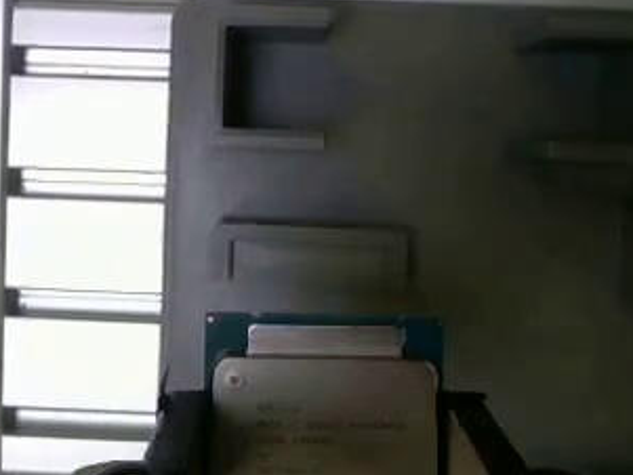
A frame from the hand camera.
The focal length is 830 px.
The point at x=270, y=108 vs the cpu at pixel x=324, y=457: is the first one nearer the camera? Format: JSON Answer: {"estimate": false}
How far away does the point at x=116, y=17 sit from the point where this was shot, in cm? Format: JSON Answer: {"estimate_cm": 26.0}
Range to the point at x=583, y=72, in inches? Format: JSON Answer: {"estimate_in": 10.4}
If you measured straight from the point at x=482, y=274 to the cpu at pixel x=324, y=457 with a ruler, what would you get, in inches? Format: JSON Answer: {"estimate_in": 4.9}
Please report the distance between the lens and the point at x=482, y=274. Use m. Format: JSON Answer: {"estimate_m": 0.270}
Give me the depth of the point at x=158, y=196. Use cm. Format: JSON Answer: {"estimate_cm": 26.7}
